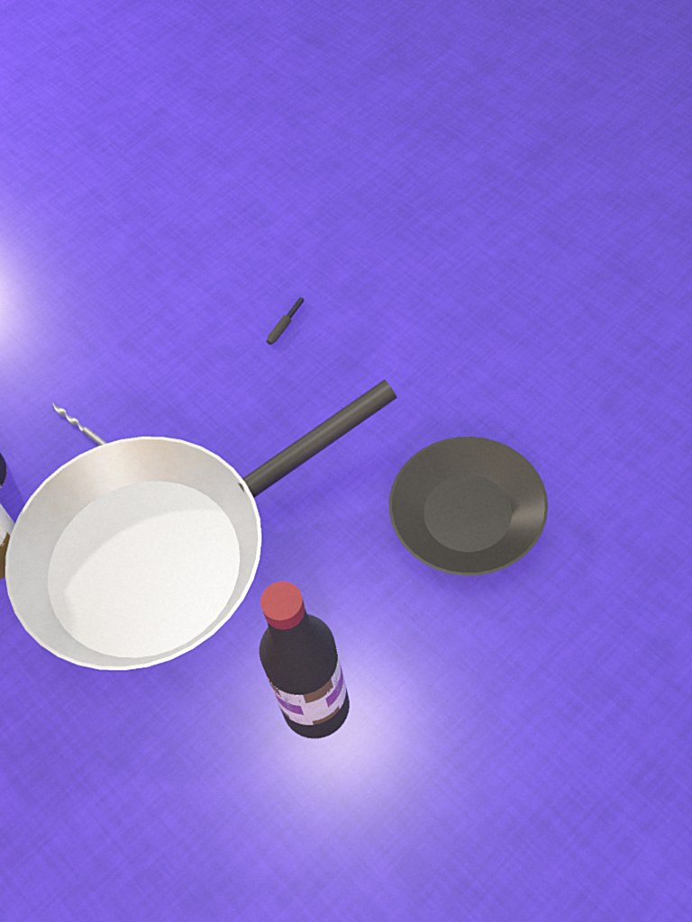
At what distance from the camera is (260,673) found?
102.4 centimetres

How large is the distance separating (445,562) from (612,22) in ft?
2.579

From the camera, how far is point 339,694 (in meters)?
0.938

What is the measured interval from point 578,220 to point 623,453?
305 millimetres

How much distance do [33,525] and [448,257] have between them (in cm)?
52.8

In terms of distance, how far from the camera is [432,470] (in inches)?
43.45

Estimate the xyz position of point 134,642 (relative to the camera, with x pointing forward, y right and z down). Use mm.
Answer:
(1045, -195, 167)

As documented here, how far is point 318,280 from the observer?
1.251 meters

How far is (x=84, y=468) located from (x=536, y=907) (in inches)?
22.64

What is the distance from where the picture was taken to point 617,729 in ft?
3.185

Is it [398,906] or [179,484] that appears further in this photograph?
[179,484]

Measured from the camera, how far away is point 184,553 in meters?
1.088

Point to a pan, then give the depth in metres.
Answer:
[148,544], 1.096 metres

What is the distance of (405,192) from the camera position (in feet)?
4.289

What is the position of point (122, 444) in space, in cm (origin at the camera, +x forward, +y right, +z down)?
(111.1, -21.9, -1.6)

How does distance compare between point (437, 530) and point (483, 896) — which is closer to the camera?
point (483, 896)

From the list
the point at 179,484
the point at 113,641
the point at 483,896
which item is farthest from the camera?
the point at 179,484

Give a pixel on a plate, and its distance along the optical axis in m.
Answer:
(468, 506), 1.088 m

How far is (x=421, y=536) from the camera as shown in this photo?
107.0 centimetres
